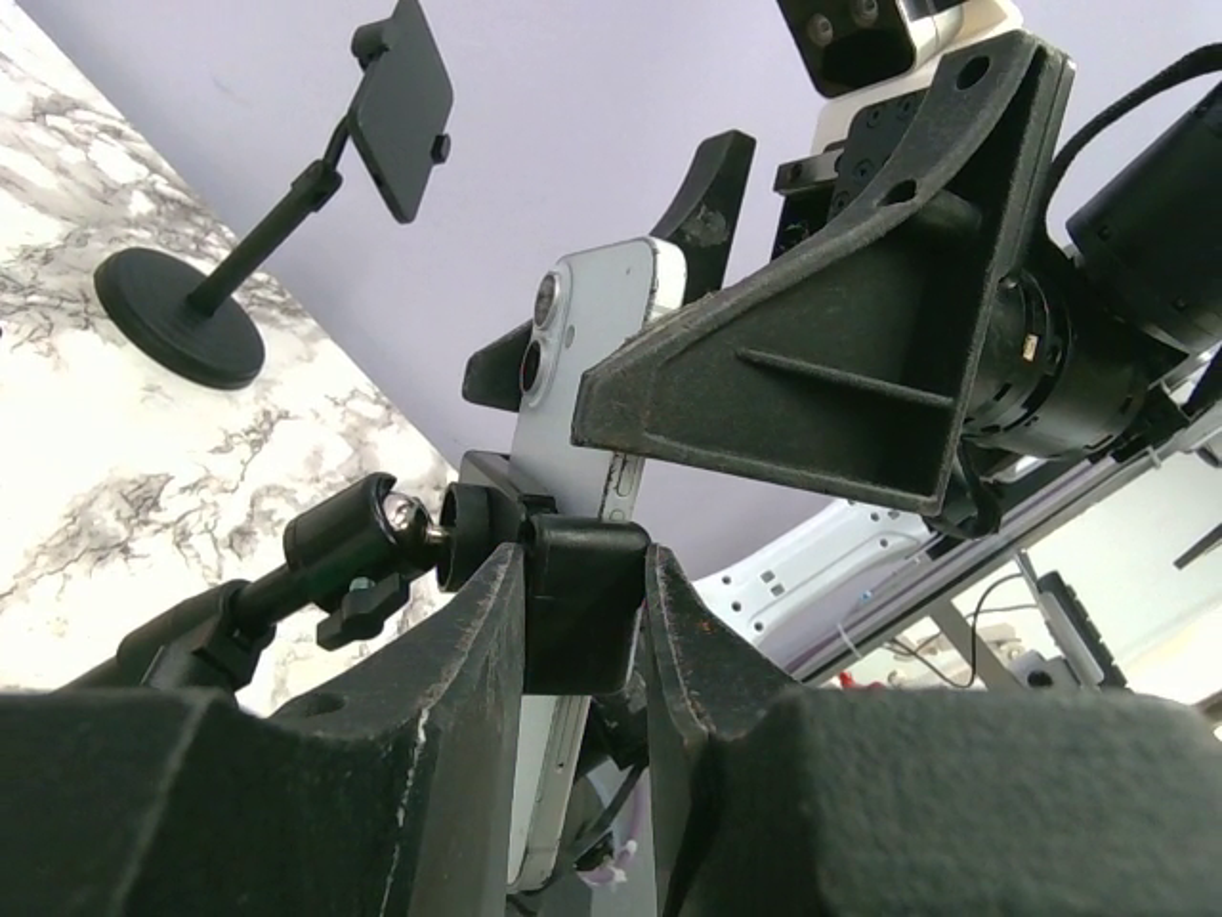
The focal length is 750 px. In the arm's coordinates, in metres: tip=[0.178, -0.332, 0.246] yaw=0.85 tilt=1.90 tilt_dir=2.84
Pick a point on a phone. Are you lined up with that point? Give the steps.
Phone: pixel (600, 295)
Where the gripper would land, going straight down: (583, 562)
Offset right in the picture: about -0.035 m, ignoring height (the point only appears right of the landing spot because of the viewpoint)
Offset up in the picture: about 0.037 m
Picture right, in the arm's axes = (cos(yaw), sin(yaw)) = (cos(0.85), sin(0.85)) = (0.660, 0.751)
Picture up, in the arm's axes = (-sin(yaw), cos(yaw)) = (-0.751, 0.660)
Move = offset right * picture right + offset up * picture up = -0.035 * (0.660, 0.751) + 0.037 * (-0.751, 0.660) = (-0.051, -0.002) m
Goal = tip + move = (0.178, -0.332) + (-0.051, -0.002) = (0.127, -0.334) m
Length of the move = sqrt((-0.051)^2 + (-0.002)^2) = 0.051 m
Lined up (within 0.02 m)? 0.051 >= 0.02, so no
